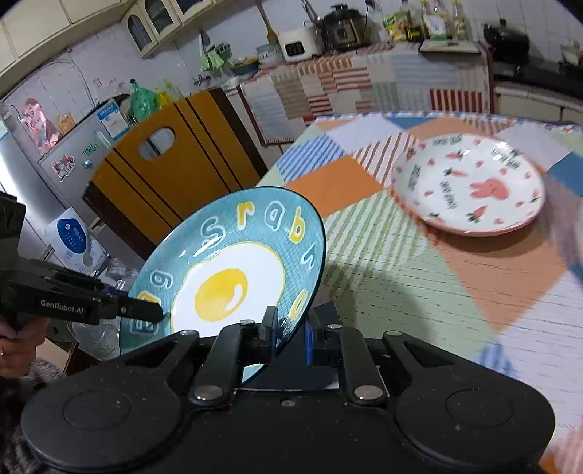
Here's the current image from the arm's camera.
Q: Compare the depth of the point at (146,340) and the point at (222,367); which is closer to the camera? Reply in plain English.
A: Between the point at (146,340) and the point at (222,367), the one closer to the camera is the point at (222,367).
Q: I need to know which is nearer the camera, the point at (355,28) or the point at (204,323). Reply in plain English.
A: In the comparison between the point at (355,28) and the point at (204,323), the closer to the camera is the point at (204,323).
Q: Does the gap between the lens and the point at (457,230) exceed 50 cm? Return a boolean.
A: False
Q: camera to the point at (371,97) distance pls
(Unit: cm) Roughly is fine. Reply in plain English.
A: The point at (371,97) is at a depth of 110 cm.
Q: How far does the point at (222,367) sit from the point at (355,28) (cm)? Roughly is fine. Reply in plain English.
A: Straight-line distance, the point at (355,28) to the point at (222,367): 157 cm.
